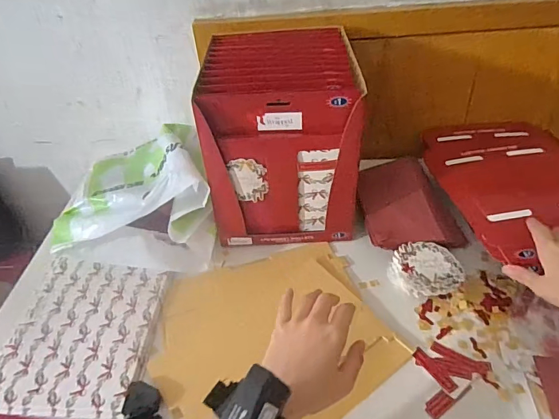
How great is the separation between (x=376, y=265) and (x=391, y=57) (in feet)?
1.171

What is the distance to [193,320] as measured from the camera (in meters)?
0.555

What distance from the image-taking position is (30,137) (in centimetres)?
84.5

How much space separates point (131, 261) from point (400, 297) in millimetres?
385

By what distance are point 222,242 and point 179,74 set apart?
311 mm

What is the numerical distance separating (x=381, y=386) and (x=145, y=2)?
2.138 feet

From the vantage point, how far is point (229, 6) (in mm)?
671

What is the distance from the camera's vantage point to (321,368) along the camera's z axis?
1.159 feet

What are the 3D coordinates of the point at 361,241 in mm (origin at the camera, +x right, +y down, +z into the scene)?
(126, 49, 644)

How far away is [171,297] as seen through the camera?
57.8cm

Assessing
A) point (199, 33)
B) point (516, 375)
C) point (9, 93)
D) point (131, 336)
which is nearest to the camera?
point (516, 375)

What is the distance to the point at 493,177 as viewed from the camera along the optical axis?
2.089 feet

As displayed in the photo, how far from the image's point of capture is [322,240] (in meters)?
0.637

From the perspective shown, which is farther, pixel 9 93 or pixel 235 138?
pixel 9 93

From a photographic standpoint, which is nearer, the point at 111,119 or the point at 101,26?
the point at 101,26

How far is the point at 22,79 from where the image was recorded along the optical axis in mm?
766

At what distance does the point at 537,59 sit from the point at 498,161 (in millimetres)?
198

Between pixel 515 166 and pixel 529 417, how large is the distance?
0.369 m

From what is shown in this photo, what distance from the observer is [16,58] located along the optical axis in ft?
2.435

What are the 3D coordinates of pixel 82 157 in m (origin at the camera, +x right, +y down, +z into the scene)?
(-0.405, -0.107, 0.867)

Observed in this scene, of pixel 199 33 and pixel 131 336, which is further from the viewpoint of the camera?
pixel 199 33

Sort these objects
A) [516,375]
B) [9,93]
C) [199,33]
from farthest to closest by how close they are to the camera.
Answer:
[9,93] → [199,33] → [516,375]

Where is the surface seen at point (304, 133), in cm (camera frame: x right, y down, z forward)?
(3.2, -9.6, 52.8)
